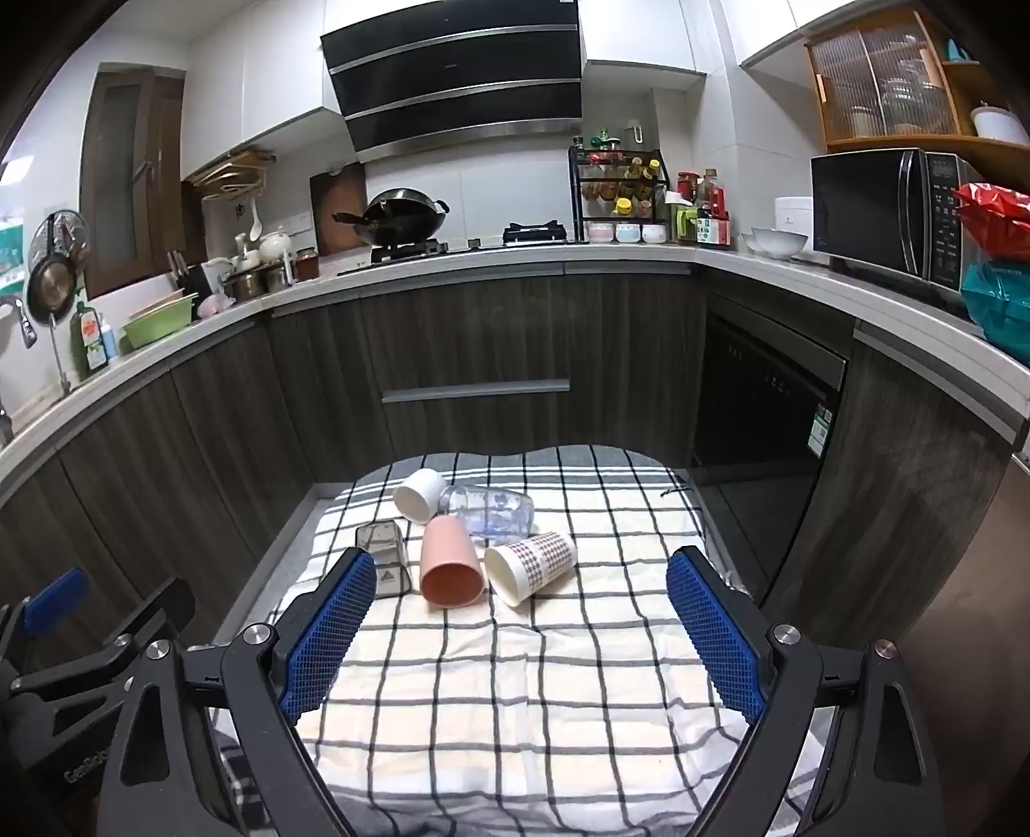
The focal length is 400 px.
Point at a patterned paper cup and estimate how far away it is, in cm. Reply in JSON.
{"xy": [520, 568], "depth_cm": 41.2}
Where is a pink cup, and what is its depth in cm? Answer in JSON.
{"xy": [452, 579], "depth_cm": 44.3}
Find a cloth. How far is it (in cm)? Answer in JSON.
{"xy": [570, 710], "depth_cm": 31.3}
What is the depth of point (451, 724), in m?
0.30
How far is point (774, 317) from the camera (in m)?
0.65
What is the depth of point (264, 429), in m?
1.12
